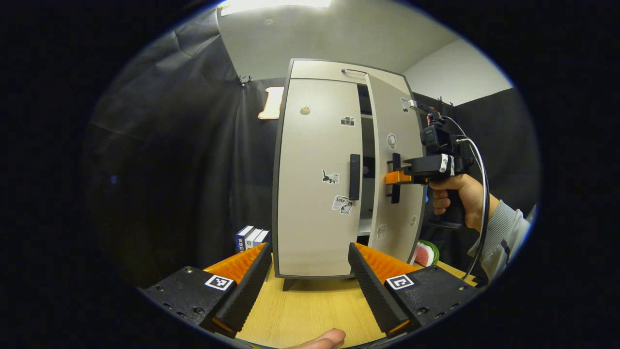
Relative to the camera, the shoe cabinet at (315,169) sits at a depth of 0.443 meters.
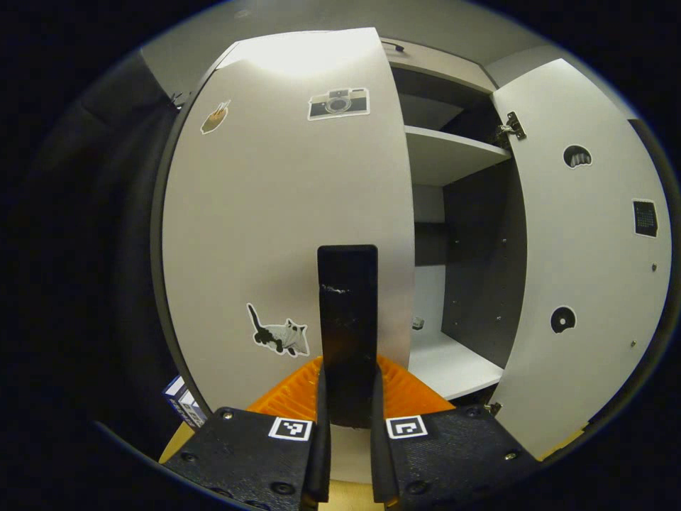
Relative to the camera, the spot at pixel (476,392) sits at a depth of 0.334 meters.
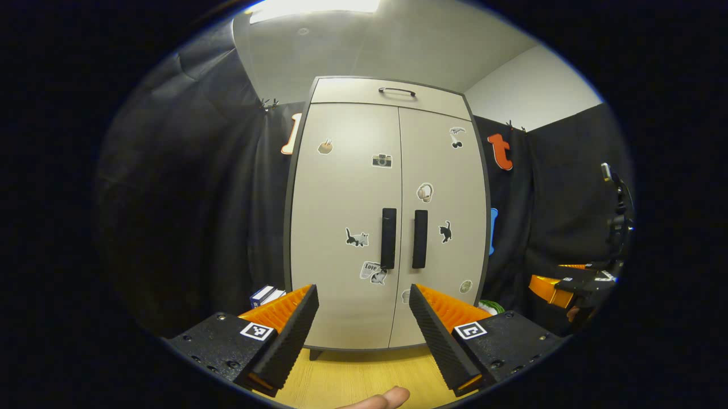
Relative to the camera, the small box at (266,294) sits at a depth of 0.488 meters.
